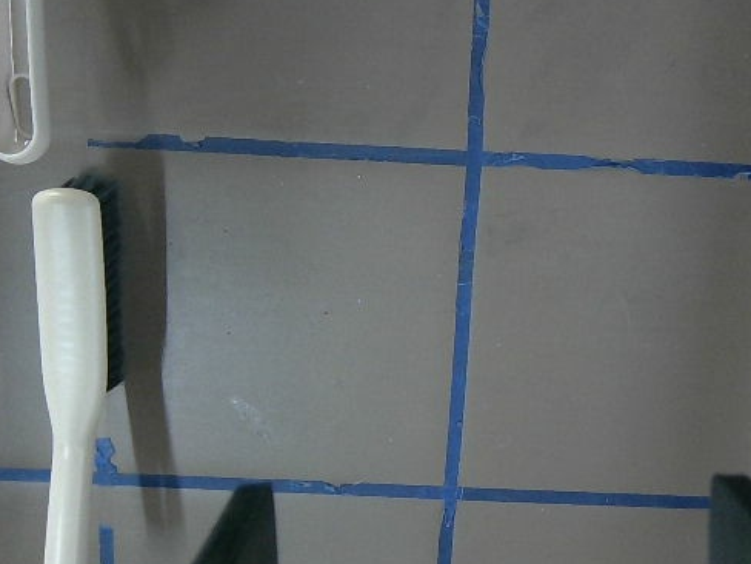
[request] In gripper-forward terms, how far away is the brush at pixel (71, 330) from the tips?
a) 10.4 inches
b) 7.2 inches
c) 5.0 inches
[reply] a) 10.4 inches
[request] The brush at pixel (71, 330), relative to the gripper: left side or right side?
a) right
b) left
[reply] b) left
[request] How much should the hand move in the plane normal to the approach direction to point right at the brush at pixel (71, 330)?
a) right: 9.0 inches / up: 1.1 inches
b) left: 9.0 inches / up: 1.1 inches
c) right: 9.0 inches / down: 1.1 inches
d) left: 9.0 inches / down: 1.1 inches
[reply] d) left: 9.0 inches / down: 1.1 inches
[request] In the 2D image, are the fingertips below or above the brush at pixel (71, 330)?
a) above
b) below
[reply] b) below
